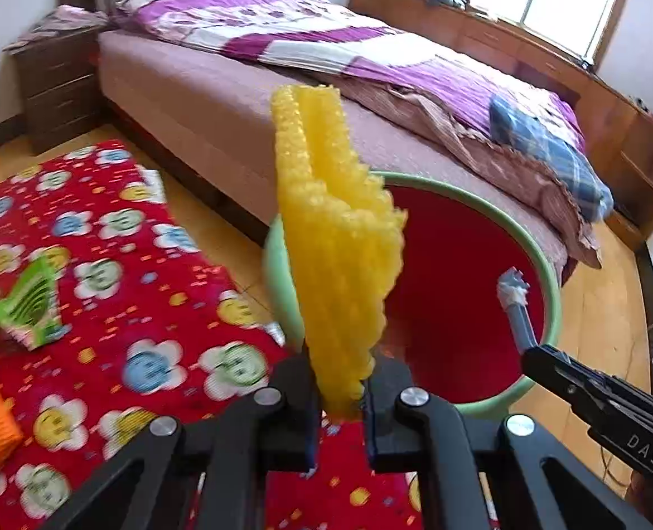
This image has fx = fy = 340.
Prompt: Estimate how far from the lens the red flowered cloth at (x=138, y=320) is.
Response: The camera is 193 mm from the red flowered cloth at (x=138, y=320).

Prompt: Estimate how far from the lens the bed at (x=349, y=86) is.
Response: The camera is 778 mm from the bed at (x=349, y=86).

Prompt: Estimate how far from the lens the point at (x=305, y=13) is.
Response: The camera is 1505 mm from the point at (x=305, y=13).

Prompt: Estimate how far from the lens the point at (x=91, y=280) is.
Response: The camera is 205 mm from the point at (x=91, y=280).

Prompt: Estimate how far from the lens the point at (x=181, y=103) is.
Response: The camera is 846 mm from the point at (x=181, y=103).

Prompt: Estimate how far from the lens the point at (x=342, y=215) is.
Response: The camera is 60 mm from the point at (x=342, y=215).

